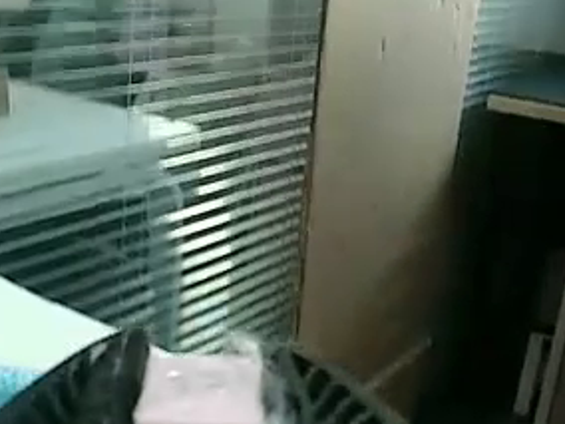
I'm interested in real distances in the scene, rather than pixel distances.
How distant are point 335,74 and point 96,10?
416 millimetres

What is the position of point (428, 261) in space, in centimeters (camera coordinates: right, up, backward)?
(26.3, -9.0, -161.9)

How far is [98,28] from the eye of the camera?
0.883 metres

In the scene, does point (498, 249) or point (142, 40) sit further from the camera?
point (498, 249)

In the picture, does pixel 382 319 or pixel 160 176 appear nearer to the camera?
pixel 160 176

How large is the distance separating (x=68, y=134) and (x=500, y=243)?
122.2 cm

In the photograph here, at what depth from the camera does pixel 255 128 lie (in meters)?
1.120

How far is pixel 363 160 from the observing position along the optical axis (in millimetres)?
1327

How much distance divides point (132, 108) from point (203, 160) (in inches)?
5.43

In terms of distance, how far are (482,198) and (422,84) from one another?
1.357 ft

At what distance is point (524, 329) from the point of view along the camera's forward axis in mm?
2026

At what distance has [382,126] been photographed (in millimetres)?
1346

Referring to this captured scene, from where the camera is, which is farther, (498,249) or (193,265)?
(498,249)

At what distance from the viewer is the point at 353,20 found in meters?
1.203

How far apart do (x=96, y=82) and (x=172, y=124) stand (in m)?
0.124

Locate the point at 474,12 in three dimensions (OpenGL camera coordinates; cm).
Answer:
(31.5, 32.7, -149.6)

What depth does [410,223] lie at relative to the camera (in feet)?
4.964

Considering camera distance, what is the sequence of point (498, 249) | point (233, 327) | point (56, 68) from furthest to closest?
point (498, 249) → point (233, 327) → point (56, 68)

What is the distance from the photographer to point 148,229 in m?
1.011

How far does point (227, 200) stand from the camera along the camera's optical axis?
1.115 metres

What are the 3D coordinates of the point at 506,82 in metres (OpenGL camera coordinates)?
(0.422, 0.244, -1.718)

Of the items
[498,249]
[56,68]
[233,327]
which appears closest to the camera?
[56,68]

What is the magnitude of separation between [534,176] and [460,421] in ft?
1.882
